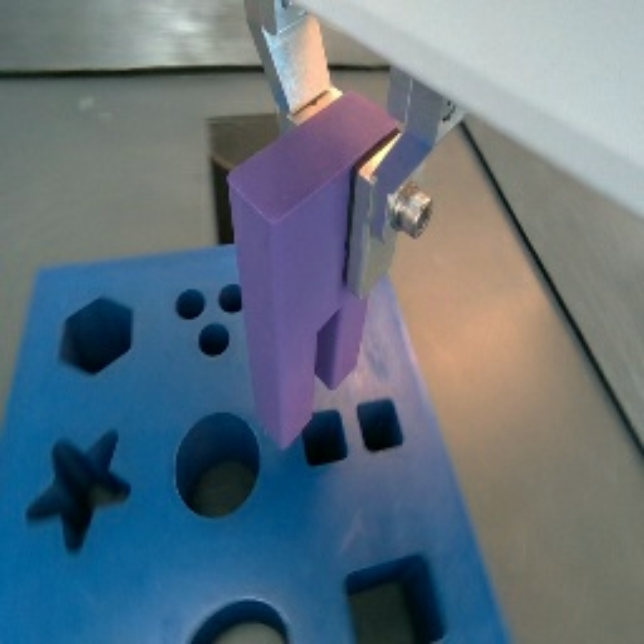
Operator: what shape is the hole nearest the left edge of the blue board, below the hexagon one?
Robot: it's shaped like a five-pointed star.
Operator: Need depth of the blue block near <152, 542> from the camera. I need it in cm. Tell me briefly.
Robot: Estimated at 18.0 centimeters.
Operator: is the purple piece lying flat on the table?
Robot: no, the gripper's holding it
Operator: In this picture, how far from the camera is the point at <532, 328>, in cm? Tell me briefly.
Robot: About 32.5 centimeters.
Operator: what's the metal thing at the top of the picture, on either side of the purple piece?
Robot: the robot's gripper fingers
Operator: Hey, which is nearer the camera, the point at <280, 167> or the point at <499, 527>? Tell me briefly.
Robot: The point at <280, 167> is in front.
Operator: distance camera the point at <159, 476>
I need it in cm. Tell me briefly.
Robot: 19.5 centimeters from the camera.
